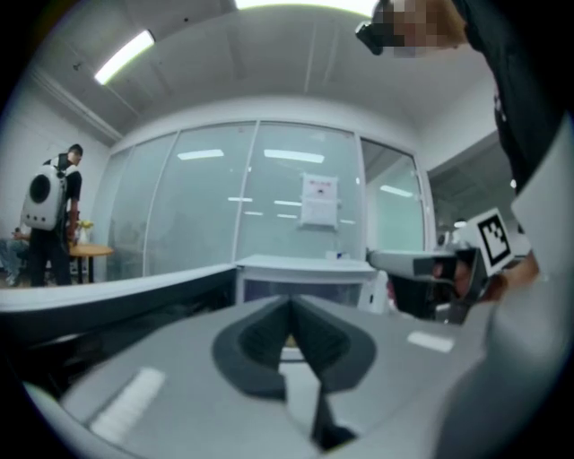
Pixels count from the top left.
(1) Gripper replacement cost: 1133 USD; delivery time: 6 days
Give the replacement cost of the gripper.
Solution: 1133 USD
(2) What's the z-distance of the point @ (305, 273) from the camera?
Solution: It's 27.5 centimetres away.
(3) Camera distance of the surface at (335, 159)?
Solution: It's roughly 117.2 centimetres from the lens.
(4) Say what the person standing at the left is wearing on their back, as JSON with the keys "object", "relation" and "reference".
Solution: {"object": "white and grey backpack with a dark round window", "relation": "on the back of", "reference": "person standing at the left"}
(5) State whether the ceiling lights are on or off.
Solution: The ceiling lights are on.
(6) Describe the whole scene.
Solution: A fisheye view shows an indoor room with white walls, lit ceiling lights and a frosted glass partition with a paper notice on it. A person wearing a backpack stands near a wooden table at the left, while another person is partly visible at the right beside a device with a black and white square marker. Dark gripper fingers are in the foreground.
